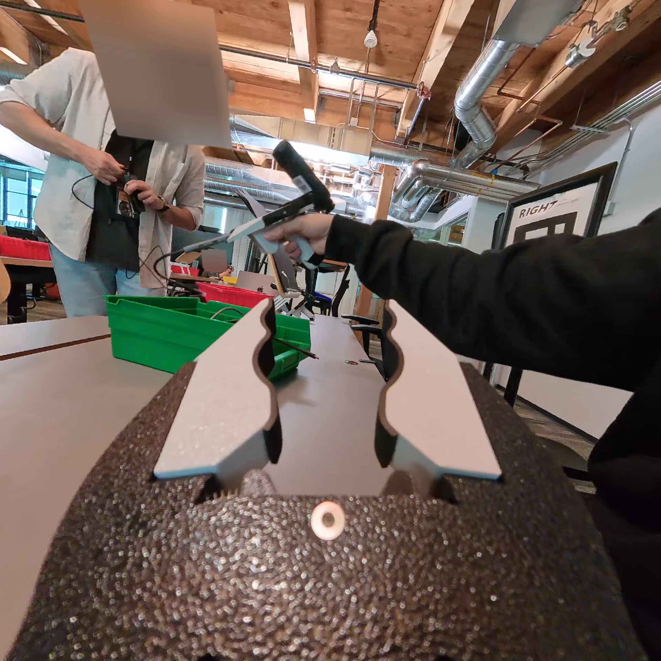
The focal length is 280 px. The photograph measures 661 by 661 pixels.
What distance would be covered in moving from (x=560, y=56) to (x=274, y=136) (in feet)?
9.637

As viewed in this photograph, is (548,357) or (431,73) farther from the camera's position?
(431,73)

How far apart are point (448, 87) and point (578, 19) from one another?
1197 mm

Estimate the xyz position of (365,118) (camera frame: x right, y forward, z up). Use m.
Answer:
(0.482, 3.867, 2.960)

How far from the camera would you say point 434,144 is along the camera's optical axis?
387.6 centimetres

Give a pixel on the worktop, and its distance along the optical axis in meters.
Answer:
(71, 386), 0.345 meters

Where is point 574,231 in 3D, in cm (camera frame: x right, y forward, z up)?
(48.4, 55.1, 19.6)

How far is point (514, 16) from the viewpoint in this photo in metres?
1.609

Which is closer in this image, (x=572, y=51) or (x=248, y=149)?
(x=572, y=51)

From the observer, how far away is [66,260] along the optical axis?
1.069 meters

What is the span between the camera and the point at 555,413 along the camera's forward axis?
9.041 feet

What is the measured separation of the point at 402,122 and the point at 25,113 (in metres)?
3.712

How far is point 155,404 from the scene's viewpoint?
0.077 meters

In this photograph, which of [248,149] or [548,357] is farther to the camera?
[248,149]

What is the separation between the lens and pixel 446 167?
3.273 meters

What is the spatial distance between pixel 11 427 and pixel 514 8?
2682 millimetres

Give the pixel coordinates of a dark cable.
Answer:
(161, 257)

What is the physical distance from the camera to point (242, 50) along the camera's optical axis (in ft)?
7.980

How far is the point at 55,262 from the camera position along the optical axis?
1.069 m
